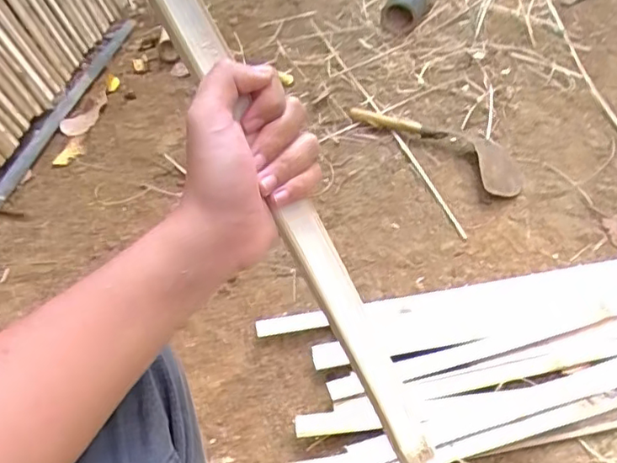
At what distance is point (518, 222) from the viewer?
1.005 metres

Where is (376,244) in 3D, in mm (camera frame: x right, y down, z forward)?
(113, 22, 992)

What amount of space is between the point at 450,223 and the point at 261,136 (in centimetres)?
71.0

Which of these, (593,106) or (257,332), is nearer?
(257,332)

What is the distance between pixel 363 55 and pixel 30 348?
1321mm

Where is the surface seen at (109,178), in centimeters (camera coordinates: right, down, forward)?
(-37.9, -10.0, 113.1)

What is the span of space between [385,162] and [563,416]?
1.857ft

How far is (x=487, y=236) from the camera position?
3.260 ft

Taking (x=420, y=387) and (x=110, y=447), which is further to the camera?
(x=420, y=387)

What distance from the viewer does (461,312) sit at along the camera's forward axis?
2.795 feet

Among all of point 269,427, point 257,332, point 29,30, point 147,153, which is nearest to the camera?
point 269,427

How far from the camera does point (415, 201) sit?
1.064m

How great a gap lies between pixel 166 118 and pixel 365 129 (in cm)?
43.2

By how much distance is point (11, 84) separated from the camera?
1.310 m

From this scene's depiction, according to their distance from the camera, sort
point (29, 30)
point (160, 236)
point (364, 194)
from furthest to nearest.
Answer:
point (29, 30)
point (364, 194)
point (160, 236)

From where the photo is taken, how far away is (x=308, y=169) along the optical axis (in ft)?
1.253

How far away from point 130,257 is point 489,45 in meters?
1.297

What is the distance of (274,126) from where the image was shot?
36.7 cm

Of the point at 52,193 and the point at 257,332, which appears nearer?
the point at 257,332

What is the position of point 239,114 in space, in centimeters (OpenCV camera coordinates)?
(-4.2, -7.1, 36.2)

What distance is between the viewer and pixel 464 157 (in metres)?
1.142

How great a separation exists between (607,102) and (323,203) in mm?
668

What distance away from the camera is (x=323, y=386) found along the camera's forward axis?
0.797m
